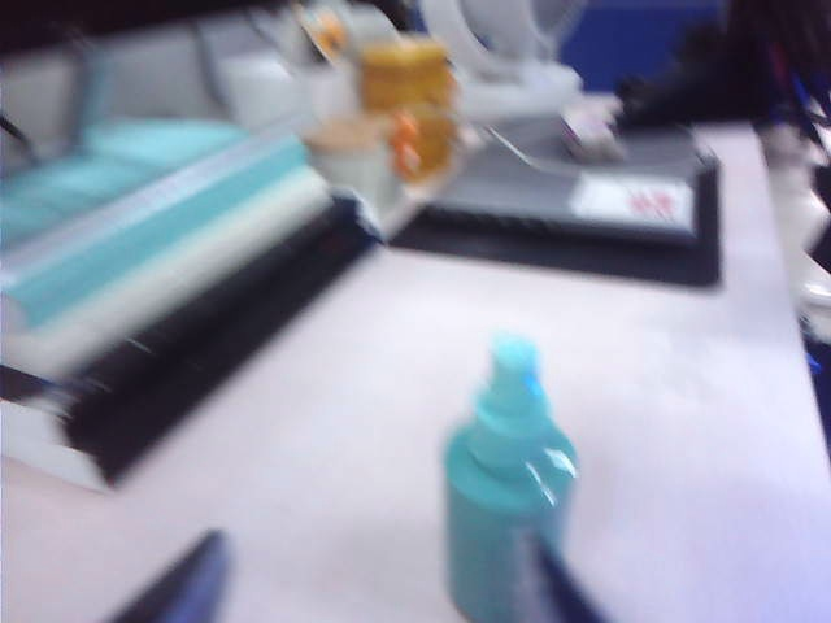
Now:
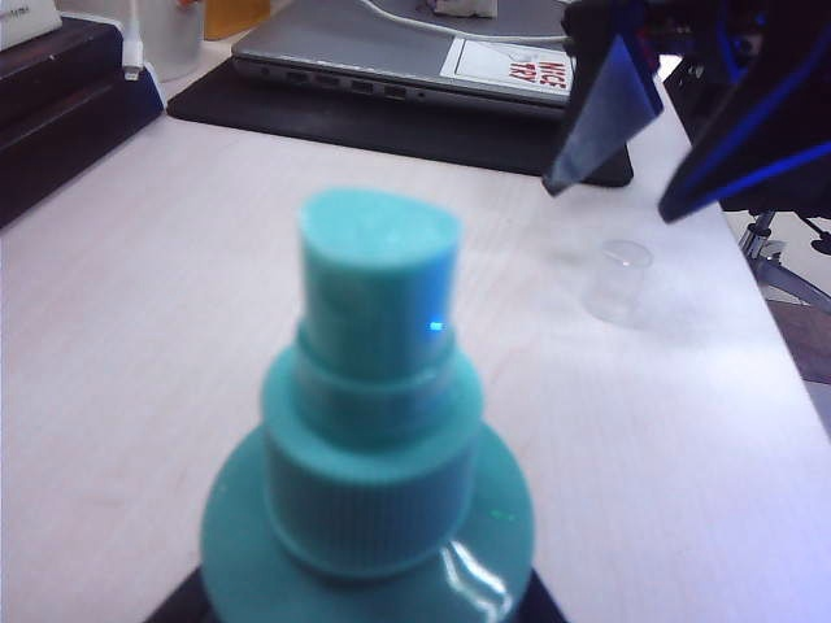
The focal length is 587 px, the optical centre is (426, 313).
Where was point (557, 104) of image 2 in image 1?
[659, 233]
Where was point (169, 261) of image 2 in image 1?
[397, 343]
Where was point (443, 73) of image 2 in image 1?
[573, 211]
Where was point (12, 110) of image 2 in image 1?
[309, 255]
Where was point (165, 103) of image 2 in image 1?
[385, 241]
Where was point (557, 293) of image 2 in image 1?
[647, 366]
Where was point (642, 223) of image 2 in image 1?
[723, 317]
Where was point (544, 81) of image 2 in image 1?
[653, 210]
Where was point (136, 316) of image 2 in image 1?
[383, 373]
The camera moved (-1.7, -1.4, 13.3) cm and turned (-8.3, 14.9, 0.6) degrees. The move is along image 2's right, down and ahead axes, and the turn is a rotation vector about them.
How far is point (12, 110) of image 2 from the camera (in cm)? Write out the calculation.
Match in image 1: (309, 255)
Lens distortion: small
Without the rotation = (309, 255) rotated by (8.3, -14.9, -0.6) degrees = (130, 159)
Parallax in x = 130 − 12 = 118 px
Pixels from centre = 130 − 426 = -296 px
Depth = (focal length × move right − pixels from centre × move ahead) / parallax = (587 × (-1.7) − (-296) × 13.3) / 118 = (-997.9 − (-3936.8)) / 118 = 2938.9 / 118 = 24.9 cm
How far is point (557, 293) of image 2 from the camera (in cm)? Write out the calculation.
Match in image 1: (647, 366)
Lens distortion: small
Without the rotation = (647, 366) rotated by (8.3, -14.9, -0.6) degrees = (484, 278)
Parallax in x = 484 − 557 = -73 px
Pixels from centre = 484 − 426 = 58 px
Depth = (focal length × move right − pixels from centre × move ahead) / parallax = (587 × (-1.7) − 58 × 13.3) / (-73) = (-997.9 − 771.4) / (-73) = -1769.3 / (-73) = 24.2 cm
